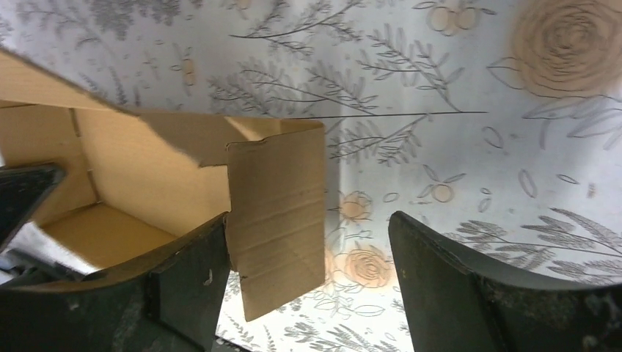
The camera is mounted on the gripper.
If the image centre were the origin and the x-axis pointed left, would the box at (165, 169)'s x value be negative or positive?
positive
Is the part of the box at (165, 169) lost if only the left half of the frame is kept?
no
